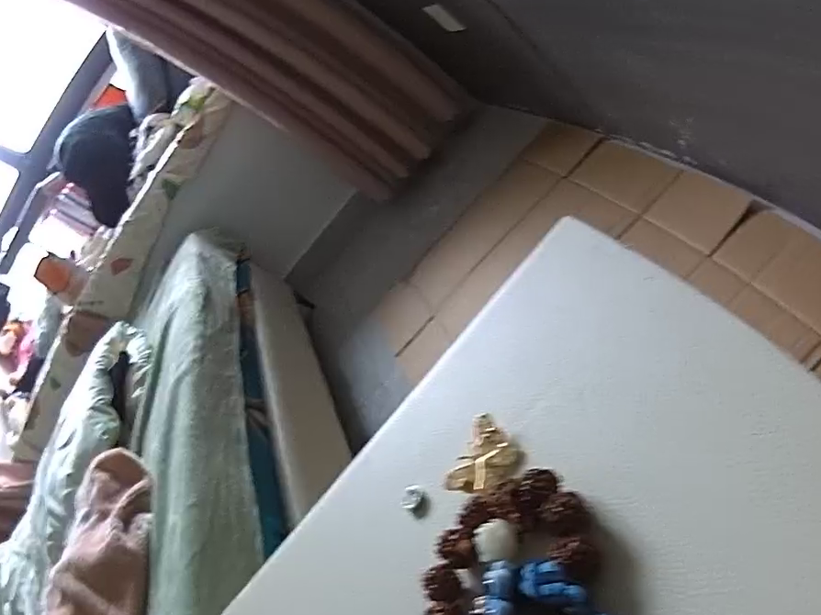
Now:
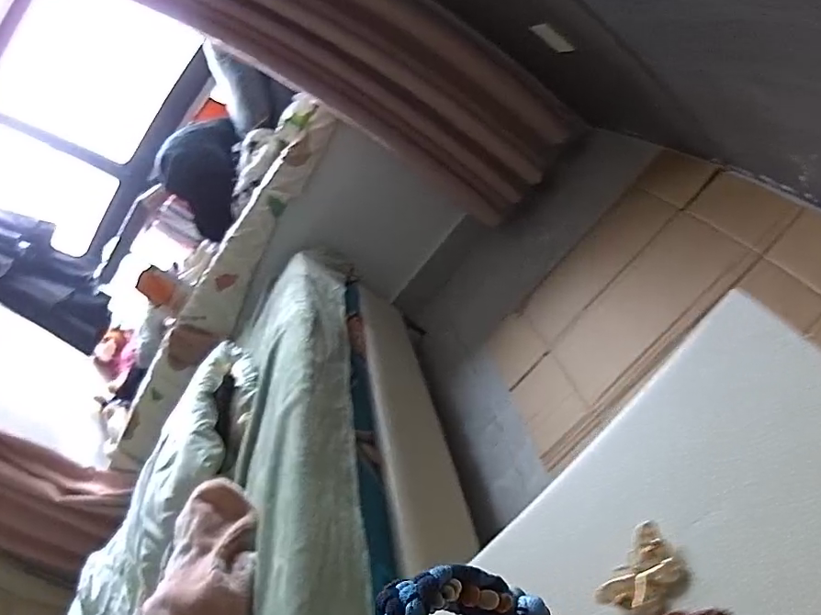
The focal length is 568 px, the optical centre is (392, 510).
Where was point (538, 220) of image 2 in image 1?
[426, 194]
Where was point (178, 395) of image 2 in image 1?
[76, 378]
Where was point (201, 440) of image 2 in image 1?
[98, 415]
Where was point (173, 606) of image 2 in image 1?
[76, 569]
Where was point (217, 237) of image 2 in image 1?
[112, 222]
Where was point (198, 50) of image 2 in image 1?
[101, 37]
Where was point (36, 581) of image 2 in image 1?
out of view
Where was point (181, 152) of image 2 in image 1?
[79, 139]
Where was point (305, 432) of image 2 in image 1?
[195, 399]
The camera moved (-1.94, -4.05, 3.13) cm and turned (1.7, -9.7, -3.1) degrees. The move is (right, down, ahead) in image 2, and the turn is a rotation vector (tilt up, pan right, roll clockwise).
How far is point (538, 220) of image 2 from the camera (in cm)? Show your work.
Same point in image 1: (426, 194)
Lens distortion: too large to triangulate
Estimated depth ≈ 135.8 cm
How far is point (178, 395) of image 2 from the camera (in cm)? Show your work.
Same point in image 1: (76, 378)
Lens distortion: too large to triangulate
Estimated depth ≈ 183.4 cm
